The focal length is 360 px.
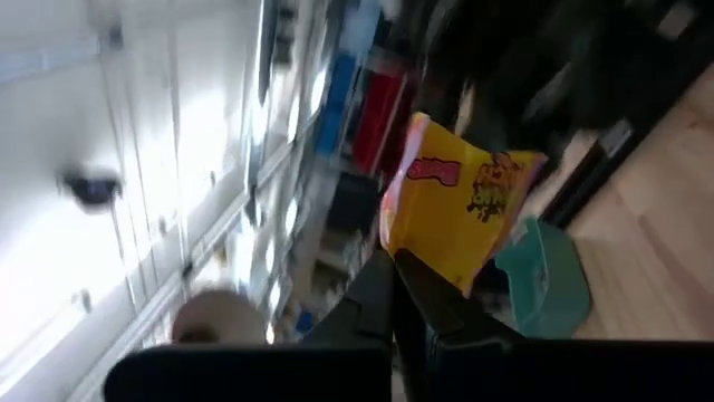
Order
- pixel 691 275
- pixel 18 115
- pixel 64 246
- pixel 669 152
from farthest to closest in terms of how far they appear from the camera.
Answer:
pixel 64 246, pixel 18 115, pixel 669 152, pixel 691 275

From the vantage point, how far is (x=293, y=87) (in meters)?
4.14

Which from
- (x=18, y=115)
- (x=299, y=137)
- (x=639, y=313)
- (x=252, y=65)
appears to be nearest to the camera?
(x=639, y=313)

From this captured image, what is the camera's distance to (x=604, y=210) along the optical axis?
601mm

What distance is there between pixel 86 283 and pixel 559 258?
3388 mm

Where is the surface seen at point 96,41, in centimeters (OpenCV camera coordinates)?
(-171.7, -105.9, 233.3)

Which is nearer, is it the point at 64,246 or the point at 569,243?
the point at 569,243

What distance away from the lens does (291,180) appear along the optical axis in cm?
479.6

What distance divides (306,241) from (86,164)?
2.71m

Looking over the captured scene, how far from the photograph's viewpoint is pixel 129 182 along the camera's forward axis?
292.1cm

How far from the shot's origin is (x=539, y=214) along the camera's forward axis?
798 millimetres

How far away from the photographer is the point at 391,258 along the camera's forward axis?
9.8 centimetres

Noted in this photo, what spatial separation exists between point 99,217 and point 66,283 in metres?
0.53

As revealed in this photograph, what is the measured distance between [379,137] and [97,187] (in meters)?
2.49

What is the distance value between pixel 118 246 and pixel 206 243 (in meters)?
1.16

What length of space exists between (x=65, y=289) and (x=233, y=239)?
6.289ft

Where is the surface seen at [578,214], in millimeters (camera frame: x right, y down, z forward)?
(410, 20, 670)

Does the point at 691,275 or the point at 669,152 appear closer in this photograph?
the point at 691,275

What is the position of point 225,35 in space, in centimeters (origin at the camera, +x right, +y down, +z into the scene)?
(-128.4, -162.4, 345.0)

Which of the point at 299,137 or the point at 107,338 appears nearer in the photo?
the point at 107,338

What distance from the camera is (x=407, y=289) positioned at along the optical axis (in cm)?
7.9

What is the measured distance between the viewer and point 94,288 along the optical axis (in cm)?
289.8

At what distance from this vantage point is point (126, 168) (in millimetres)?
2839
